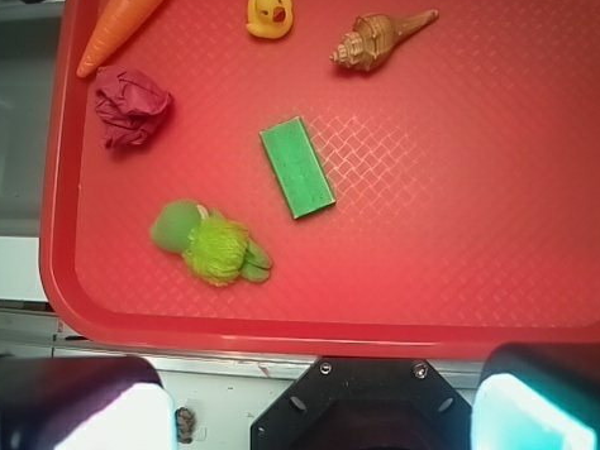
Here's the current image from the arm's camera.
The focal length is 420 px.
I'd like the distance from the camera to point [414, 194]. Roughly is fine.
around 0.28 meters
Checking: how far is the carrot at [127, 8] from my camera right now? Roughly is fine.
around 0.28 meters
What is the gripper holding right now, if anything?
Nothing; it's empty.
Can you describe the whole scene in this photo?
A red textured tray is seen from above with several small objects spread across it, including a green block, a spiral seashell, a crumpled ball of reddish paper, a rubber duck, a carrot and a fuzzy green toy. The dark parts of a gripper show along the bottom edge, over a pale surface.
farther from camera: point [418, 405] or point [156, 162]?
point [156, 162]
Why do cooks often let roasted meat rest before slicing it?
Resting helps the meat keep more of its juices when it is cut.
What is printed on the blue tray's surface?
The tray is red, with a textured pattern.
